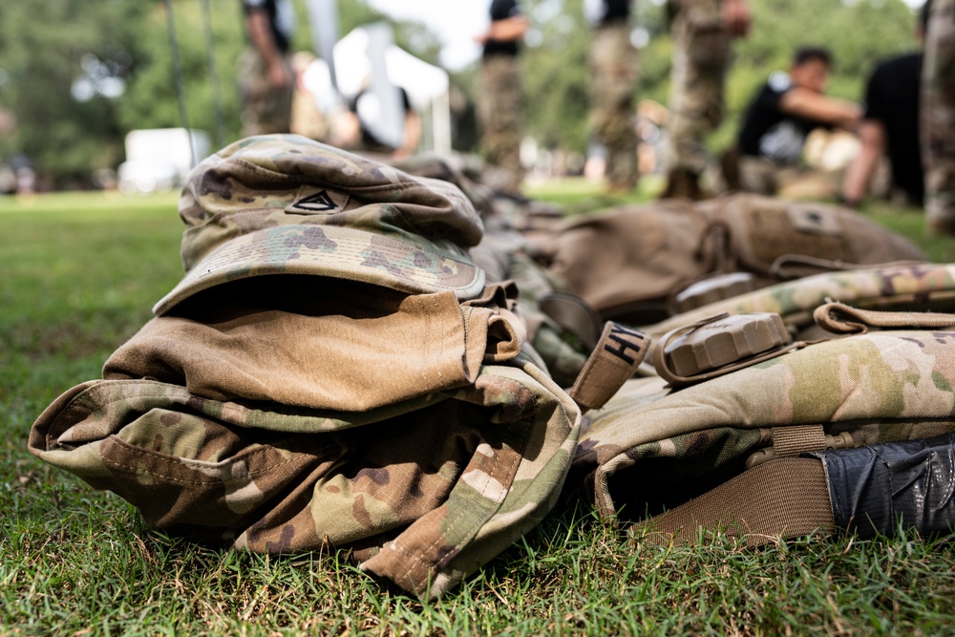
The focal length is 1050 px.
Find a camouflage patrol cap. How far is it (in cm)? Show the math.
Position in the image: (322, 221)
Endpoints: (179, 209), (479, 235)
Size in pixels = sqrt((479 - 179)^2 + (235 - 209)^2) = 301 px
Actual size ≈ 19.9 cm
Distance from the camera = focal length * actual size / size in pixels = 1050 * 19.9 / 301 = 69.4 cm
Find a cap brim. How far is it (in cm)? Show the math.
Position in the image: (333, 262)
Endpoints: (153, 307), (482, 270)
Size in pixels = sqrt((482 - 153)^2 + (307 - 270)^2) = 331 px
Actual size ≈ 20.1 cm
Distance from the camera = focal length * actual size / size in pixels = 1050 * 20.1 / 331 = 63.8 cm
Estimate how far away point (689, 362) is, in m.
0.67
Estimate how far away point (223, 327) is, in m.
0.63
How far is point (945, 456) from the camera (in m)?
0.59
